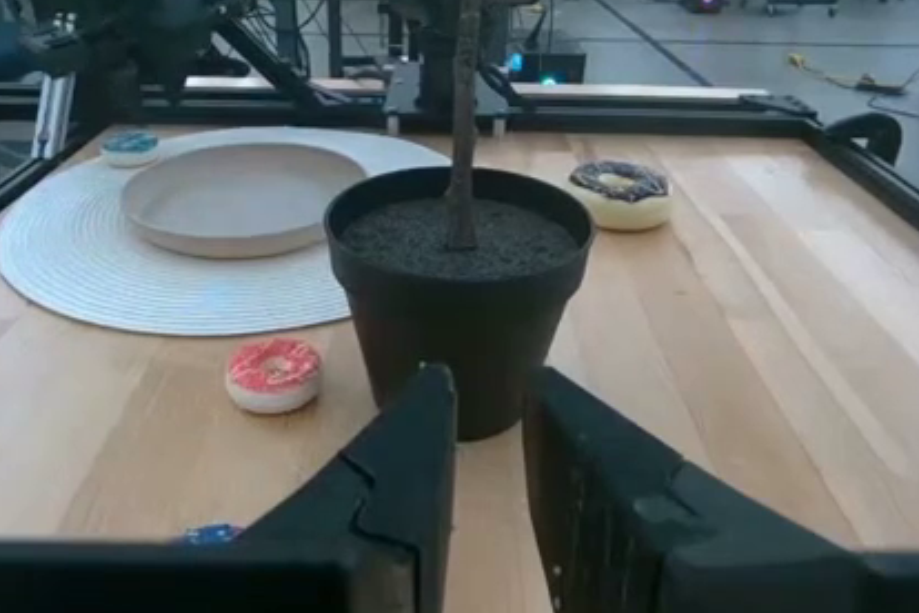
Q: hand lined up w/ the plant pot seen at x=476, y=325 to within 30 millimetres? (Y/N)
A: N.
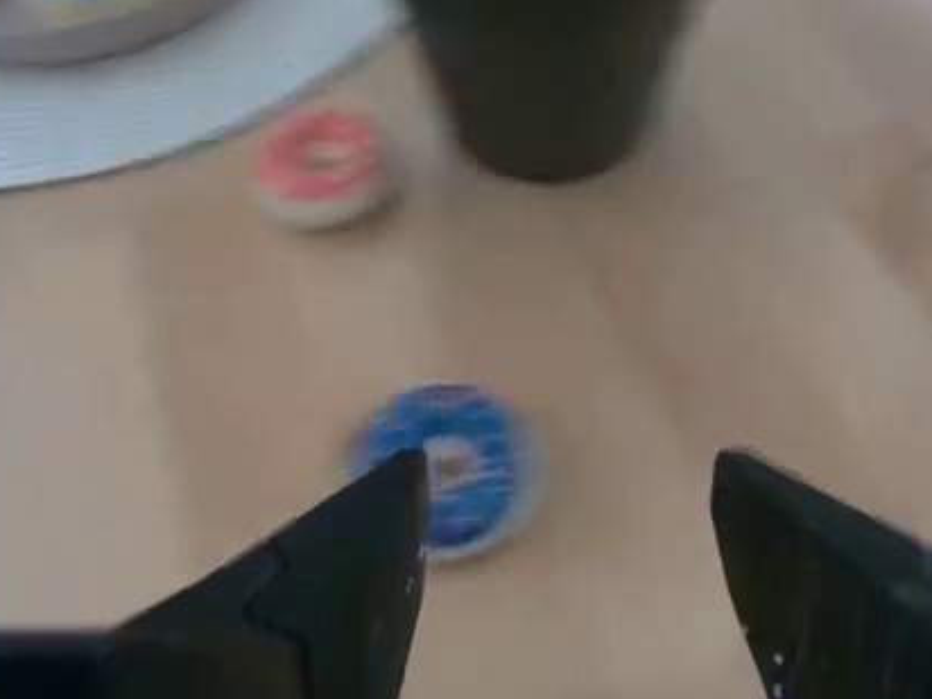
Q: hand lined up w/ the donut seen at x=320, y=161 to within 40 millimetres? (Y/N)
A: N.
